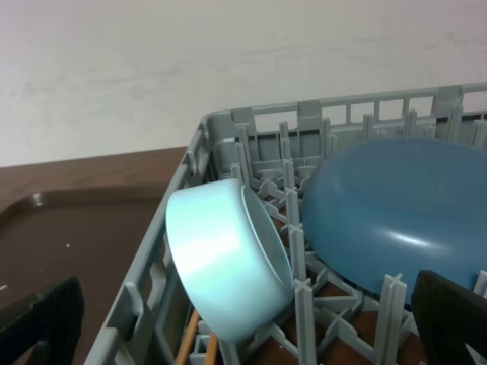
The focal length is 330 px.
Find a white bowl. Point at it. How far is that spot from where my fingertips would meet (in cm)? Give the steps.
Where the fingertips would meet: at (244, 301), depth ≈ 9.5 cm
White bowl: at (231, 262), depth ≈ 19.0 cm
Ahead = object depth - fingertip depth = 19.0 - 9.5 = 9.5 cm
Right of the fingertips ≈ -0.8 cm
Down from the fingertips ≈ 1.2 cm
Straight-line distance = √(ahead² + right² + down²) = √(9.5² + (-0.8)² + 1.2²) = 9.6 cm
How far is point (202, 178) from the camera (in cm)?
39.1
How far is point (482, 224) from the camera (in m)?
0.216
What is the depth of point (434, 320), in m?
0.085
